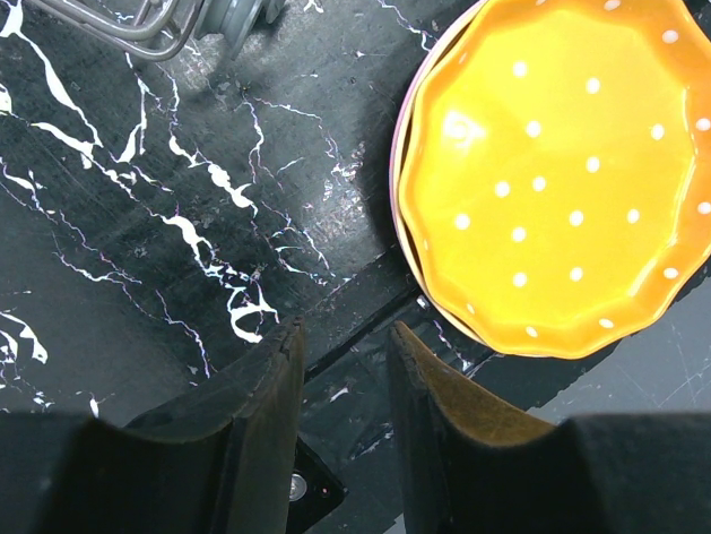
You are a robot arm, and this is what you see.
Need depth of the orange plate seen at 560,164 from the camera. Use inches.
The range from the camera to the orange plate seen at 560,164 is 10 inches.
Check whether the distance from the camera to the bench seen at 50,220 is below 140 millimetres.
no
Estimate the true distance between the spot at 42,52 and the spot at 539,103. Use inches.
The distance of the spot at 42,52 from the spot at 539,103 is about 10 inches.
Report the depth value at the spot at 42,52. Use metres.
Relative to the camera, the spot at 42,52 sits at a depth of 0.23 metres.
